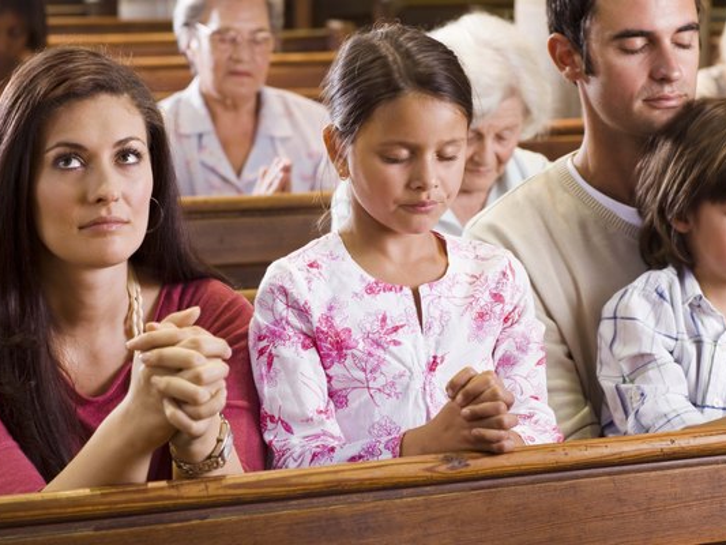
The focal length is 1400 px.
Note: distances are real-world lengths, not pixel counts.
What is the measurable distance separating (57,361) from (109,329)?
102mm

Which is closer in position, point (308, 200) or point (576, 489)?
point (576, 489)

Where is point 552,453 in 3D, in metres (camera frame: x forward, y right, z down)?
(1.72, 0.23, 0.22)

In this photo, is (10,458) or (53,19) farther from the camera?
(53,19)

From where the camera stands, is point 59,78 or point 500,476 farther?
point 59,78

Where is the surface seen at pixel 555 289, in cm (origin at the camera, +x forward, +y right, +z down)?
(251, 34, 3)

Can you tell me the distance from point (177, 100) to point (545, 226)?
6.79ft

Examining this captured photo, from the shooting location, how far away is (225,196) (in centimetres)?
339

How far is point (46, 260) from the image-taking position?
6.92ft

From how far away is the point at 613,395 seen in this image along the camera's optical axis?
236cm

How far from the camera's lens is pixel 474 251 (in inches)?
87.9

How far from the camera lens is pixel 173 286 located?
2203mm

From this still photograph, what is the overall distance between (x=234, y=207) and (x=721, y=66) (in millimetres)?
2649

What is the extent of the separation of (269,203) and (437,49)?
129 cm

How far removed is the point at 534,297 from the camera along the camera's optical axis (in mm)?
2514

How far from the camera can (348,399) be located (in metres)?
2.10

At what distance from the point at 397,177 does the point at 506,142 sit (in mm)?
1355

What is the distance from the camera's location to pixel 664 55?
2495 mm

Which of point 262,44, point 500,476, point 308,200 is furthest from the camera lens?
point 262,44

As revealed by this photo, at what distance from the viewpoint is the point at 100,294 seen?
6.91ft

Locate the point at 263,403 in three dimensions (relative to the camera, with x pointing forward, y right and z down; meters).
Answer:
(2.07, -0.15, 0.19)

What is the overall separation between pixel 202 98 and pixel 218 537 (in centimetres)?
290

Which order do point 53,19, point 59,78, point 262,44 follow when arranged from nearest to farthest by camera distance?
point 59,78, point 262,44, point 53,19
